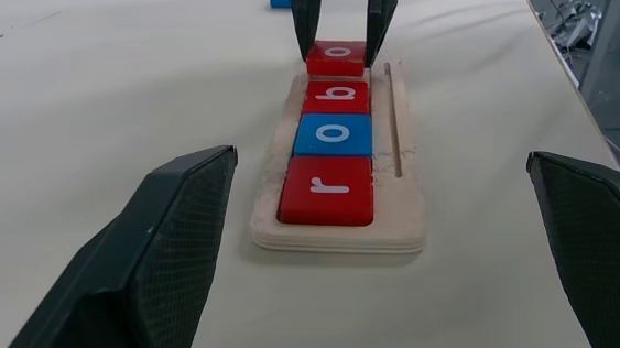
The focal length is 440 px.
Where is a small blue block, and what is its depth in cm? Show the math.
Pixel: (341, 134)
Endpoints: (298, 134), (371, 136)
Span in the image = sqrt((371 - 298)^2 + (136 - 134)^2) = 73 px
Real span: about 3.2 cm
Distance = focal length * real span / span in the image = 440 * 3.2 / 73 = 19.3 cm
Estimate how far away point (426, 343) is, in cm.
12.5
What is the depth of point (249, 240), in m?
0.160
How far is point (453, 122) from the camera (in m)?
0.223
